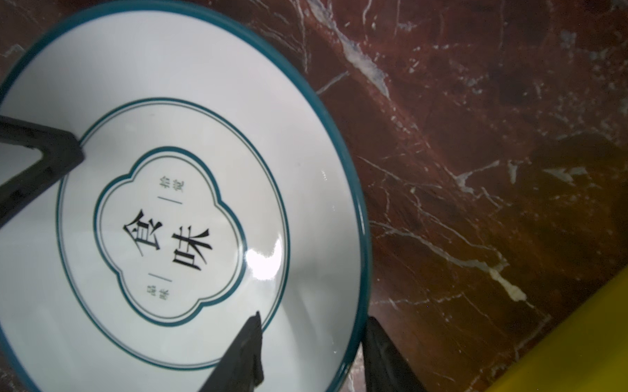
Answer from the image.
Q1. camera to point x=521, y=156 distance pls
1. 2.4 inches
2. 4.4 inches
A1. 2.

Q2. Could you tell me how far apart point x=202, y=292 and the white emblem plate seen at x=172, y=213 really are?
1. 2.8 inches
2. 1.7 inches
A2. 2.

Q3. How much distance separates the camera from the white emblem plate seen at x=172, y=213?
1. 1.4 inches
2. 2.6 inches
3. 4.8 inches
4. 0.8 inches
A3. 3.

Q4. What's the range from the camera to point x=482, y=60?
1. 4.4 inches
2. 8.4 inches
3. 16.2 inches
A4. 1.

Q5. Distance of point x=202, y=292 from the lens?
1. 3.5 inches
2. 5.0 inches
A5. 2.

